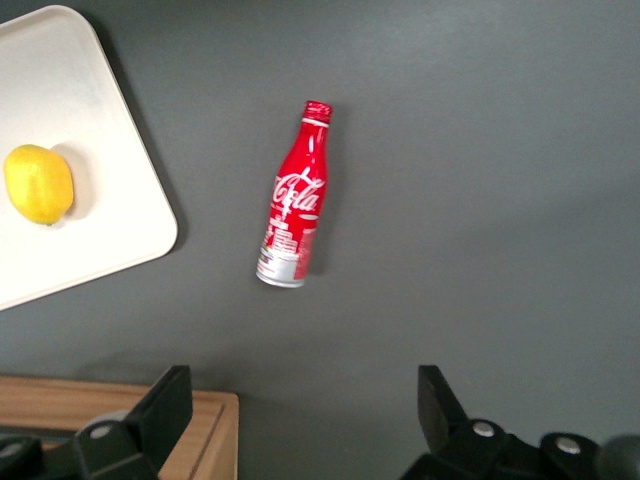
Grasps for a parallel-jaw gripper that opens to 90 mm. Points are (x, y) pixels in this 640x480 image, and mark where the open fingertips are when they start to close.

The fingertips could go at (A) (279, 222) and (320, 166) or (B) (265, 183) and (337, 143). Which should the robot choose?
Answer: B

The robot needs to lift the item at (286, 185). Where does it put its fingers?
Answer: [[265, 186], [333, 202]]

